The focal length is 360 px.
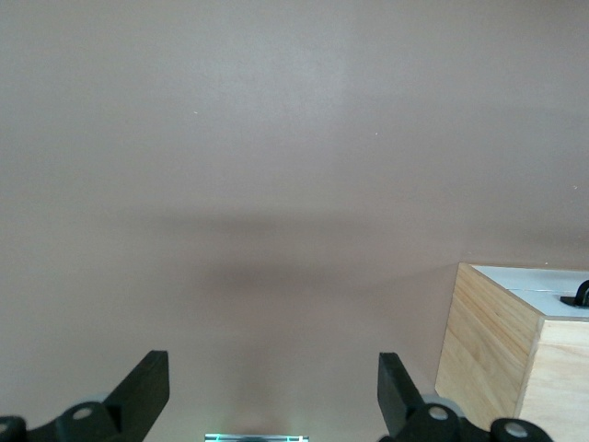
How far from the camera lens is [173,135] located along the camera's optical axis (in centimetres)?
53.4

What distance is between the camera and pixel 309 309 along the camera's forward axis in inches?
24.47

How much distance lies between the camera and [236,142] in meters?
0.542

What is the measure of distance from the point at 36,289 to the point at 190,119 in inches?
14.99

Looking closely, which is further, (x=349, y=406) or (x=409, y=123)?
(x=349, y=406)

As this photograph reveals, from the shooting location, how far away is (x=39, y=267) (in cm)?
57.3

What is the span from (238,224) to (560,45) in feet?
1.854

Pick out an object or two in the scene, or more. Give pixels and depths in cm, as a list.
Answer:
- box (502, 354): 49.2 cm

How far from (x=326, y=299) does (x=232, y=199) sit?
23.5cm

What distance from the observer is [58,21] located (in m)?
0.487

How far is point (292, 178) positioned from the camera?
56.2 cm

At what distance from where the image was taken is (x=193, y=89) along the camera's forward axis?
1.705 ft

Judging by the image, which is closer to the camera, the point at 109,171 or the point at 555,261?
the point at 109,171

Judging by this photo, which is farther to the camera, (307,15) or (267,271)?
(267,271)

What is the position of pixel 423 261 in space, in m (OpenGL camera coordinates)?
(0.219, -0.062, -0.616)

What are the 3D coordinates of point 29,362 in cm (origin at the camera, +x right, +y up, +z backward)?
(-46.4, -23.8, -61.3)

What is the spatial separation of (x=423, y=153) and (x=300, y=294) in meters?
0.308

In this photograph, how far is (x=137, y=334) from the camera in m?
0.614
